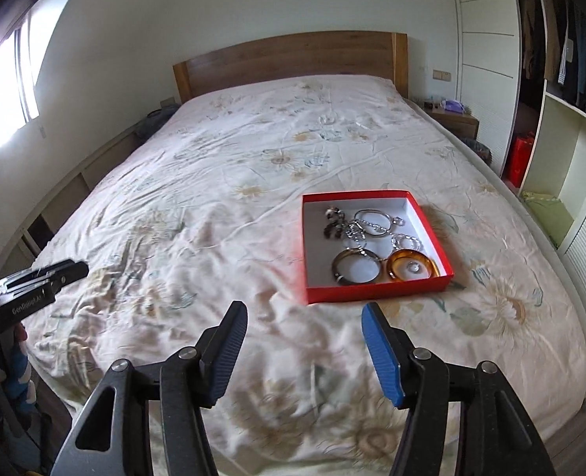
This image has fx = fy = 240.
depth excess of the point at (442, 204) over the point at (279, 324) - 12 cm.
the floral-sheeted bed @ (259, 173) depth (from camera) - 59 cm.
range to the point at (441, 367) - 6 cm.
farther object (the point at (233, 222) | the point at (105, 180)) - The point at (105, 180).
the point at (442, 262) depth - 30 cm.
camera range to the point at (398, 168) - 53 cm.
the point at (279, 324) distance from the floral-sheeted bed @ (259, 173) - 40 cm.
